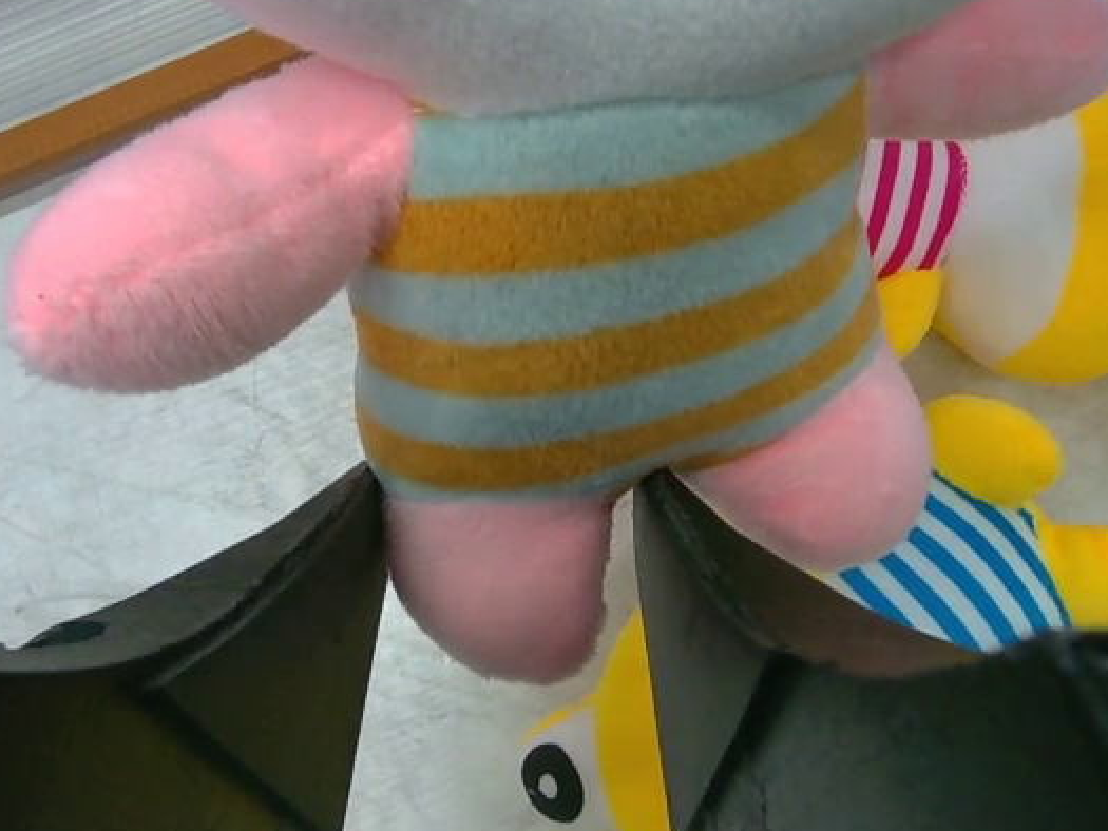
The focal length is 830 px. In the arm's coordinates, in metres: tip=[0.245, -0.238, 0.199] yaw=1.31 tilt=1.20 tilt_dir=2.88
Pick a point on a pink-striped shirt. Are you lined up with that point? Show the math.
Pink-striped shirt: at (912, 188)
Spot straight below the gripper: (516, 478)
Gap right in the picture ≈ 0.130 m
Gap up in the picture ≈ 0.126 m
Picture right, in the arm's axes = (cos(yaw), sin(yaw)) = (cos(1.31), sin(1.31)) = (0.258, 0.966)
Picture up, in the arm's axes = (-sin(yaw), cos(yaw)) = (-0.966, 0.258)
Move = gap right · picture right + gap up · picture up = 0.130 · (0.258, 0.966) + 0.126 · (-0.966, 0.258) = (-0.088, 0.158) m
Target = tip + move = (0.245, -0.238) + (-0.088, 0.158) = (0.157, -0.080) m
Distance to move = √((-0.088)² + 0.158²) = 0.181 m
Lined up (within 0.02 m)? 0.181 ≥ 0.02, so no
